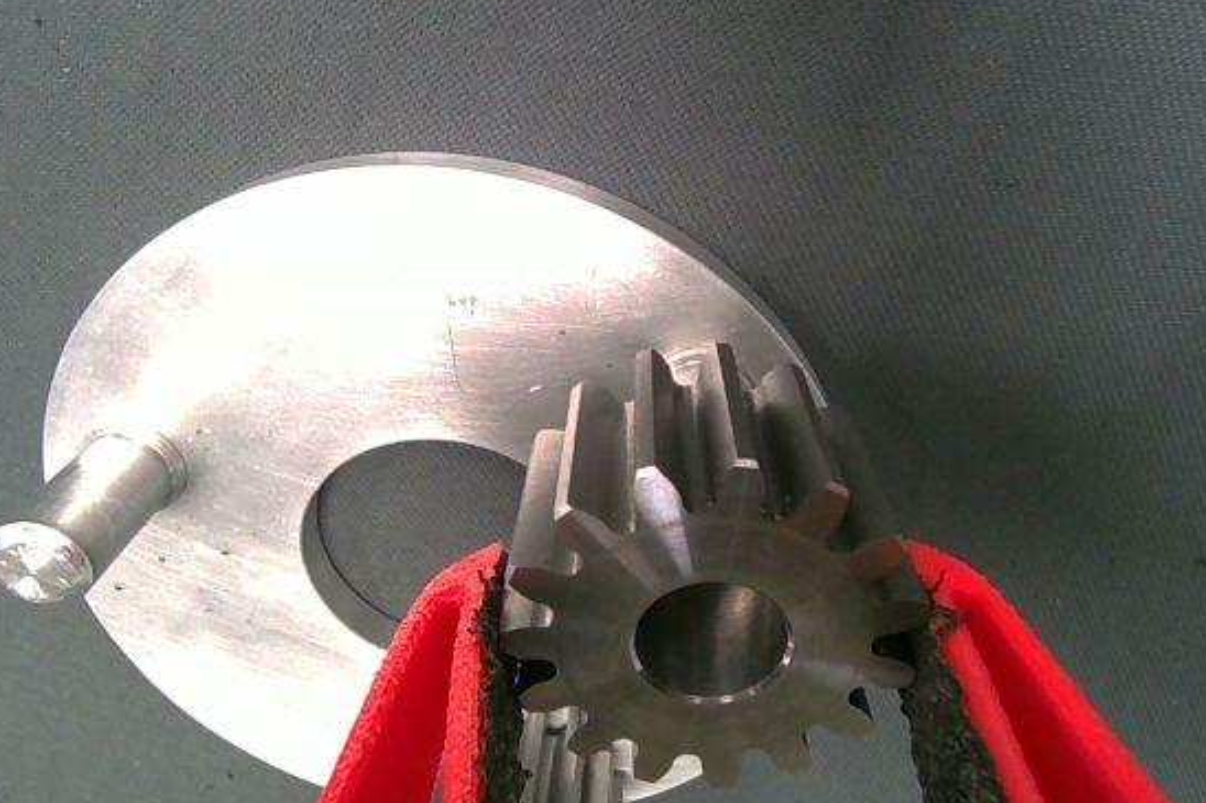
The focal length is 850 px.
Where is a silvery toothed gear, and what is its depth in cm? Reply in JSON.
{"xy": [694, 562], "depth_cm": 7.8}
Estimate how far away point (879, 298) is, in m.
0.124
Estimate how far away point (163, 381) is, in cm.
12.7
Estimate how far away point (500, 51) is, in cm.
11.0
